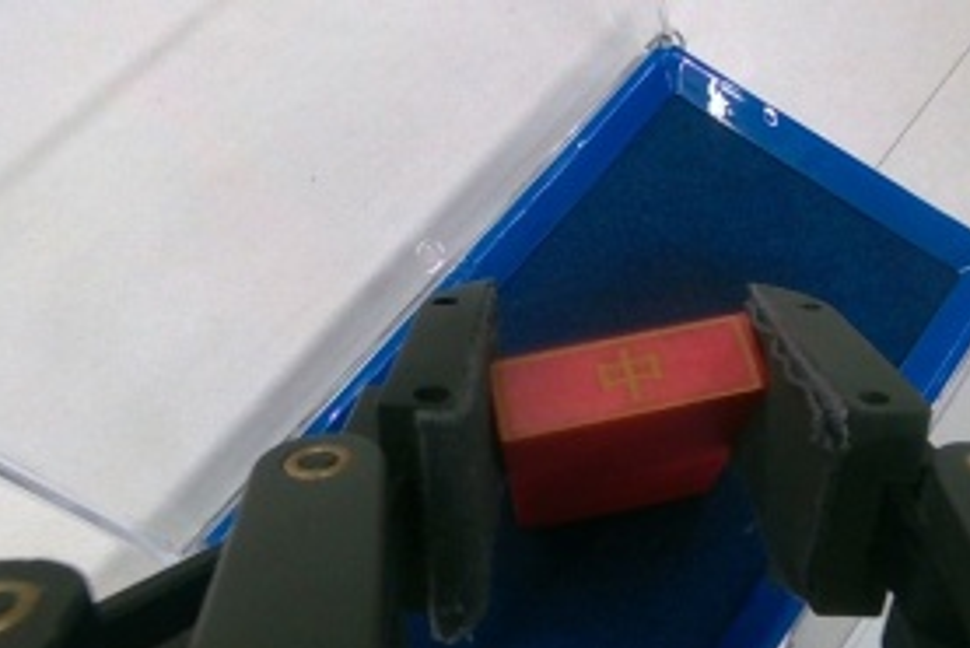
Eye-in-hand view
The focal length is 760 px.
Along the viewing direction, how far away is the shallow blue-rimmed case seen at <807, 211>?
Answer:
Around 14.6 centimetres.
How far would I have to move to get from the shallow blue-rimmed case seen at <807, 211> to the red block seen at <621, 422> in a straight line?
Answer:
It's about 7.3 centimetres.
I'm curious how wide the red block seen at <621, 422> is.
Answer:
My estimate is 3.5 centimetres.
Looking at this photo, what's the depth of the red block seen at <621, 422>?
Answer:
I'd estimate 9.8 centimetres.
